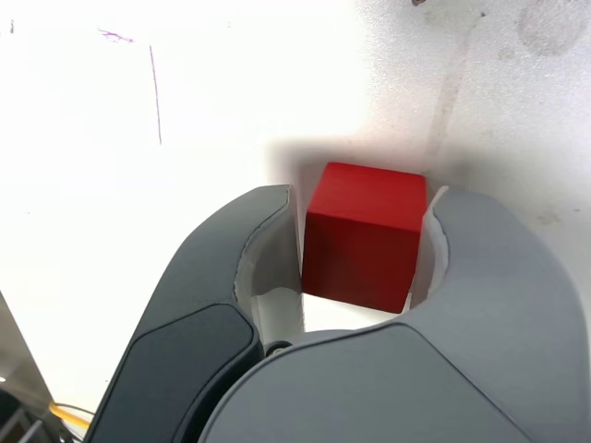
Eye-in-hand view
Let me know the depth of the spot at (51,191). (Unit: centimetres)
That's 21.3 cm.
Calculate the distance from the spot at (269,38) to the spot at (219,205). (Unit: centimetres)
About 8.4 cm.
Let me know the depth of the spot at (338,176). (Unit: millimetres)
Roughly 141 mm.
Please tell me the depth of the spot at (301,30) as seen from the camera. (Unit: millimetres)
I'd say 128 mm.
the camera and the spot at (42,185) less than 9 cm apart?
no
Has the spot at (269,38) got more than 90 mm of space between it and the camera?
yes
